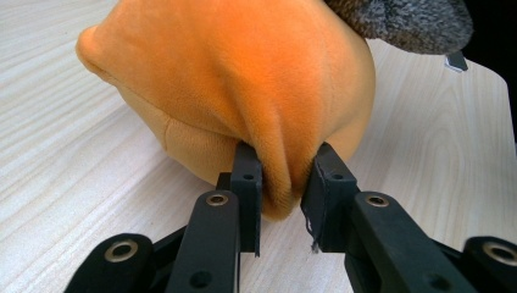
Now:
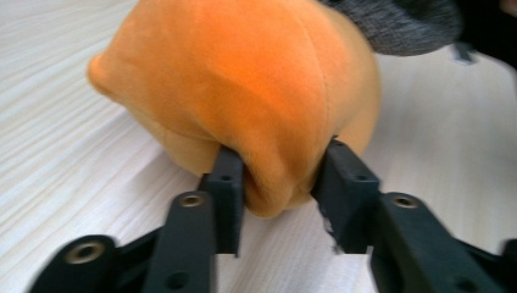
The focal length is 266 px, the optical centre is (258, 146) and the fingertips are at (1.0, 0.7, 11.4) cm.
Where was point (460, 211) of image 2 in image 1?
[440, 217]
